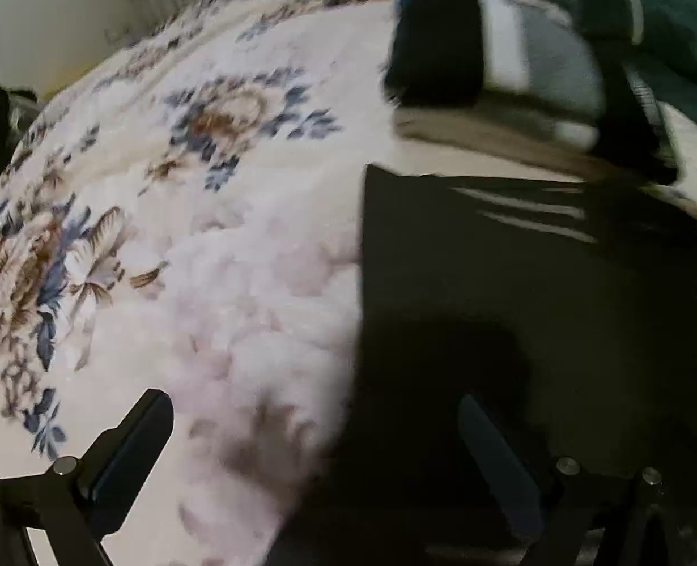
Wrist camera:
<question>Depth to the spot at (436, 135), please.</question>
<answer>The spot at (436, 135) has a depth from the camera of 25.7 cm.</answer>
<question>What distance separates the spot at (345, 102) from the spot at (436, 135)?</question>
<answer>Measured in 3D, the distance from the spot at (345, 102) to the spot at (436, 135) is 11.1 cm.</answer>
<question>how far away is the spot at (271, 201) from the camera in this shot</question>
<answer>From the lens, the spot at (271, 201) is about 25.7 cm away.</answer>
